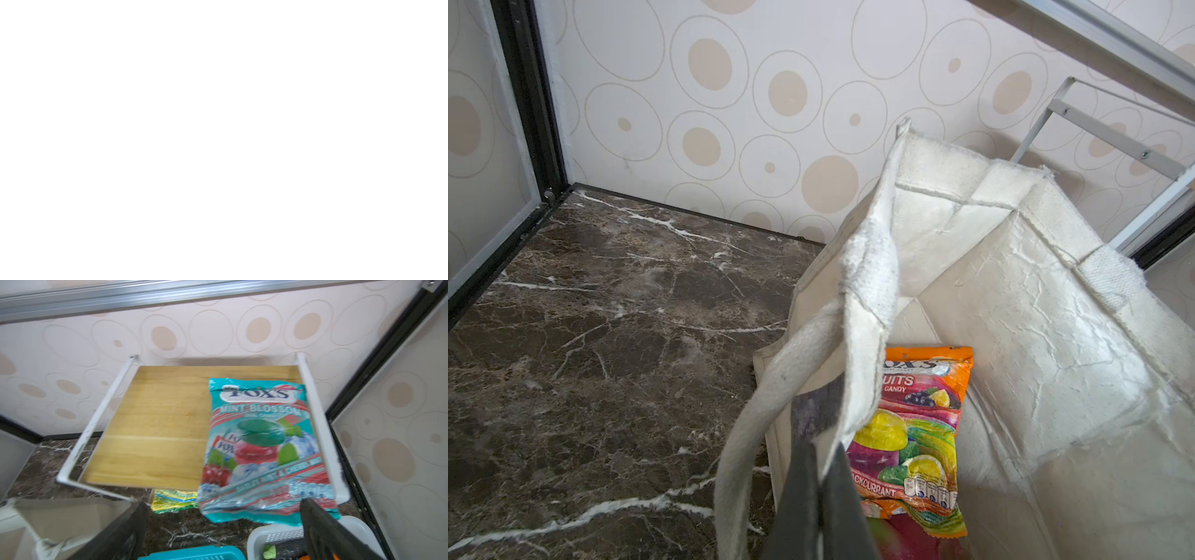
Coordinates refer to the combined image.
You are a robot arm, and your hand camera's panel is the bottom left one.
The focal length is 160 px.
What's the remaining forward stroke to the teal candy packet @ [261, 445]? 7.0 centimeters
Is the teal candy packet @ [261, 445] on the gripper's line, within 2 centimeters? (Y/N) N
